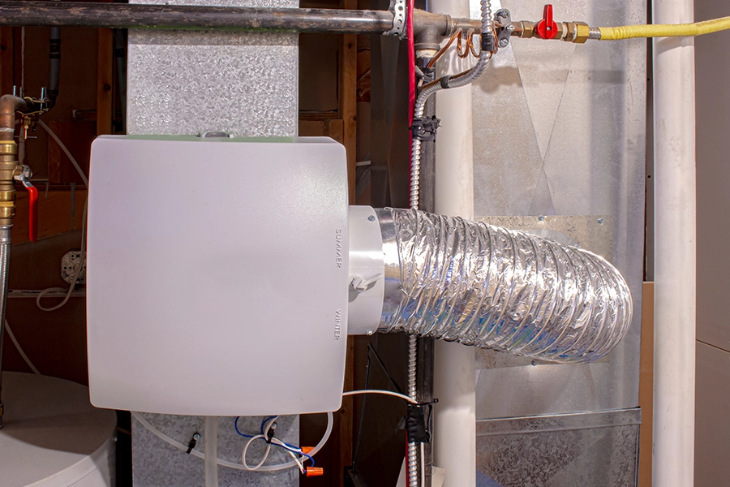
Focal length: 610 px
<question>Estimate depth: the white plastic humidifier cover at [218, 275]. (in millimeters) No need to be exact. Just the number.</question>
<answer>729</answer>
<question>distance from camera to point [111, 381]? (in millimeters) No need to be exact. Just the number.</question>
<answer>754</answer>
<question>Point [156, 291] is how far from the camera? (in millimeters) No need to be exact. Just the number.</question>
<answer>729</answer>
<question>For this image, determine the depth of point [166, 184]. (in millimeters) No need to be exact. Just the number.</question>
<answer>729</answer>
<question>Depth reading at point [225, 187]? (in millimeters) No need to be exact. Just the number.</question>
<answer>733</answer>
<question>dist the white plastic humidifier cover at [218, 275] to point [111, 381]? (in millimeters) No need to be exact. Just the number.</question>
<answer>192</answer>
